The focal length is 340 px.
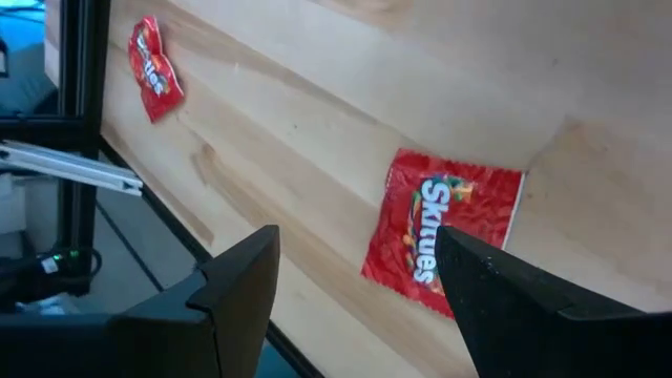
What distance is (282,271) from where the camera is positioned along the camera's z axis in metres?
0.262

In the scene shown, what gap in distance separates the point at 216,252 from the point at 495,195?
0.243 metres

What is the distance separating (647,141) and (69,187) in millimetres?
591

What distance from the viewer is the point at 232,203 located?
28.6 cm

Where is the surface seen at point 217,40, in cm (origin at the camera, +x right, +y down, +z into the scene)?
(-9.1, -11.4, 26.5)

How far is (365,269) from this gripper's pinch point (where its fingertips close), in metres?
0.108

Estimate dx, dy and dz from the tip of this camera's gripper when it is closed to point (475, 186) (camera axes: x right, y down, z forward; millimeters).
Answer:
(58, -19, 56)

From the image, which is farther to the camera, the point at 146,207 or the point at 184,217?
the point at 146,207

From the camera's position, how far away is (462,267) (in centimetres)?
8.8

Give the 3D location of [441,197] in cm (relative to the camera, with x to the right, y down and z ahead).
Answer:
(5.4, 0.6, 17.4)

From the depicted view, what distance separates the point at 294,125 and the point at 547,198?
0.154 metres

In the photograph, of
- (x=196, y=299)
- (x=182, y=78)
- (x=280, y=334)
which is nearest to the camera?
(x=196, y=299)

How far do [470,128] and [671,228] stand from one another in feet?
0.276

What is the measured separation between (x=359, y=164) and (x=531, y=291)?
5.79 inches

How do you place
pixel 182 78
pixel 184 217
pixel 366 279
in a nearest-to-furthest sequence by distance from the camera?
1. pixel 366 279
2. pixel 182 78
3. pixel 184 217

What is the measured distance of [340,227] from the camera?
0.728 feet

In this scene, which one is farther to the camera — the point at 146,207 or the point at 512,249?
the point at 146,207

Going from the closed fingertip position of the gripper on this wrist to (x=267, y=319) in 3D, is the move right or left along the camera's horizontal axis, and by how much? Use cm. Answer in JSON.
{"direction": "left", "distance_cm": 2.9}

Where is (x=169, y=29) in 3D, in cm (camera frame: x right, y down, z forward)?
(-14.6, -13.9, 30.1)

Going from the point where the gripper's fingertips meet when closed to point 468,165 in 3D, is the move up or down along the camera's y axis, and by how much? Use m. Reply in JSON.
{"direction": "up", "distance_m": 0.029}

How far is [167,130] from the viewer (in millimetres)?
328

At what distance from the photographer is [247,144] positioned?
263 millimetres

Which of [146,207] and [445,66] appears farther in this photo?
[146,207]

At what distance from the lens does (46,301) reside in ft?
1.615

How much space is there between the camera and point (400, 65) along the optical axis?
181mm

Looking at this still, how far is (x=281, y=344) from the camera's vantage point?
0.906 feet

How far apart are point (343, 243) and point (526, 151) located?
0.119 m
